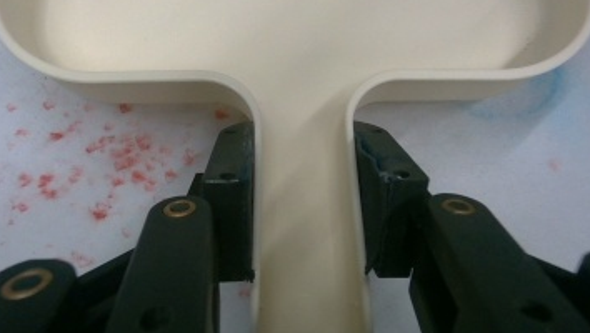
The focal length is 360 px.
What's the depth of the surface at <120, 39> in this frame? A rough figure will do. 11 centimeters or so.
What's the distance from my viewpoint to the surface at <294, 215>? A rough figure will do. Its depth is about 10 centimeters.
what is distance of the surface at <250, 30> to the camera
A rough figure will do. Roughly 11 centimeters.
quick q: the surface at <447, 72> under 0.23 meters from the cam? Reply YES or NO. YES
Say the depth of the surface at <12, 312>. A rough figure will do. The camera is 4 centimeters from the surface at <12, 312>.
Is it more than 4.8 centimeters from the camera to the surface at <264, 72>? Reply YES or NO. YES
